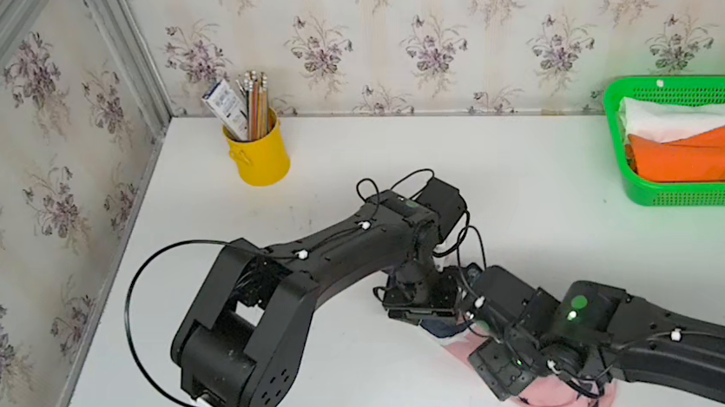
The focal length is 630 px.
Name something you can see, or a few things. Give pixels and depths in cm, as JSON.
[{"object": "white shorts", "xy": [662, 124], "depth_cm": 112.4}, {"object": "green plastic basket", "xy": [651, 193], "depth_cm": 103.8}, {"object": "yellow pencil cup", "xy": [264, 161], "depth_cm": 106.2}]
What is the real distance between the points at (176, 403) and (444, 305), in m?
0.41
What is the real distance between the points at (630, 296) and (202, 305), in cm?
37.3
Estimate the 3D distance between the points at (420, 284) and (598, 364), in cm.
31.0
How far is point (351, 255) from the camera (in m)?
0.60
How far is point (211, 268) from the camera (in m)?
0.54
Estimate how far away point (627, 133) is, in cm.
112.5
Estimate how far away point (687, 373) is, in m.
0.50
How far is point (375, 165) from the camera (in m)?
1.15
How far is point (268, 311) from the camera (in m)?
0.56
